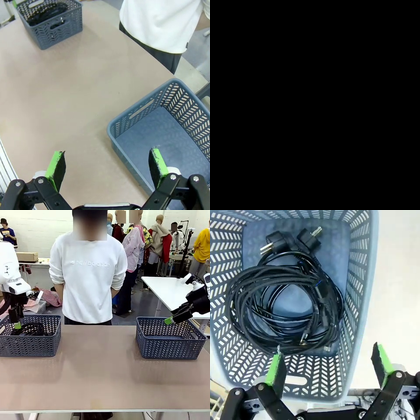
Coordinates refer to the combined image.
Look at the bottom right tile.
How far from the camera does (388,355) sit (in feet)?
1.15

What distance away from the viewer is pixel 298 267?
0.833 ft

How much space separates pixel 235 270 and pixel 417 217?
36.6 cm

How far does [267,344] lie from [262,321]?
0.05m

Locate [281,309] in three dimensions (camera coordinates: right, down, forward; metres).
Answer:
(-0.067, -0.010, 0.317)

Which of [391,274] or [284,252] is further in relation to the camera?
[391,274]

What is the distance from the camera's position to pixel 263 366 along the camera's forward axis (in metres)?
0.31

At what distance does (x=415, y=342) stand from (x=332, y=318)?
23.0 centimetres

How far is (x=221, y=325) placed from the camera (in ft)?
0.78

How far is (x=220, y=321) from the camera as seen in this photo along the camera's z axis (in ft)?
0.76

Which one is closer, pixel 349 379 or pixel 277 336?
pixel 349 379

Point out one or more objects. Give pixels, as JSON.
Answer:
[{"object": "cables", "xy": [285, 309]}]

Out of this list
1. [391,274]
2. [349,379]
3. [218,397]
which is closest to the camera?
[349,379]

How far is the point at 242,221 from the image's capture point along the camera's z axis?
22.3cm

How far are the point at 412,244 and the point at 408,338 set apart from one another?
0.21 m

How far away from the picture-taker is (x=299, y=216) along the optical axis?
0.749 feet

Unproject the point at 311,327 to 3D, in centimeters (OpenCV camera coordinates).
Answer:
(-0.7, 2.3, 29.2)

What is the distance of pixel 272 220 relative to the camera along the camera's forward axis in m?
0.24
